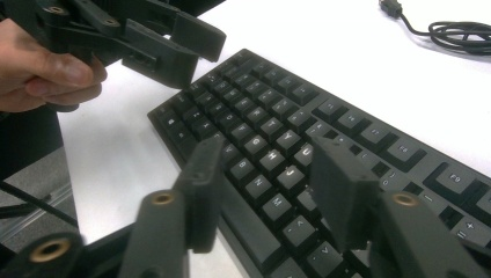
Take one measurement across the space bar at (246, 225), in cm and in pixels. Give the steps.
Physical span ≈ 1.6 cm
Edge pixels: (235, 233), (258, 217)
Span in pixels = √((258 - 235)² + (233 - 217)²) = 28 px
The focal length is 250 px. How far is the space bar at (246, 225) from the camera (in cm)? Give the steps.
Distance = focal length · physical span / span in pixels = 250 · 1.6 / 28 = 14.3 cm
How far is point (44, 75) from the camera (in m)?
0.154
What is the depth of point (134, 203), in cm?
20.5
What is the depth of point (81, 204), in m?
0.220
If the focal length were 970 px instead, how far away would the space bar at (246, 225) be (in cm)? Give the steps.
Distance = focal length · physical span / span in pixels = 970 · 1.6 / 28 = 55.4 cm
